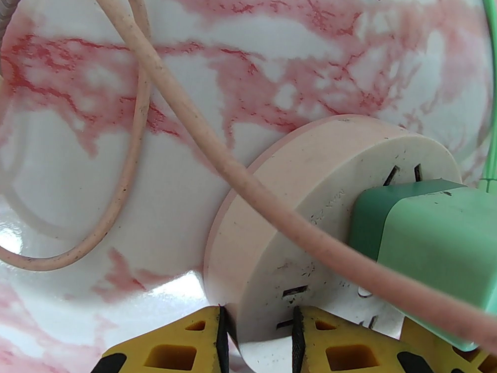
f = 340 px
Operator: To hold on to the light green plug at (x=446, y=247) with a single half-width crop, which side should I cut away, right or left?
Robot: left
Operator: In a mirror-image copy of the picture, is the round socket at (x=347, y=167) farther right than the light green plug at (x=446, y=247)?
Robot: yes
